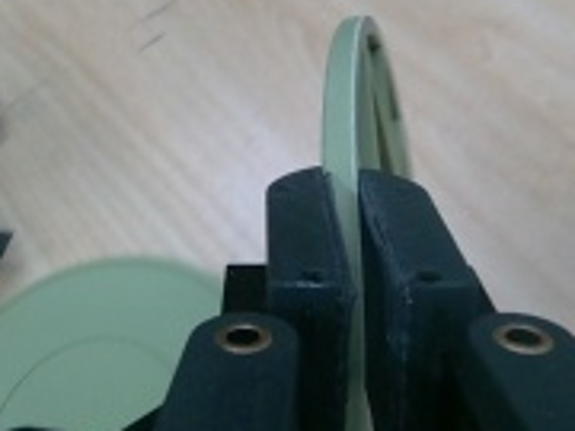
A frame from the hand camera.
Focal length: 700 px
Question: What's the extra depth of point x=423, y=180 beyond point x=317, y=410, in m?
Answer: 0.233

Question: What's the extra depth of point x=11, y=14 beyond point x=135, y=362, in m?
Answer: 0.150

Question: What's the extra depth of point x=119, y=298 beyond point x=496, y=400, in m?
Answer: 0.235

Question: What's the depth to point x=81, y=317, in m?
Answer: 0.298

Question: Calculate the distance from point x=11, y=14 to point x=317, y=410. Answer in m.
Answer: 0.422

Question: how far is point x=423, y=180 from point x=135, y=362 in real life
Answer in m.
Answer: 0.147

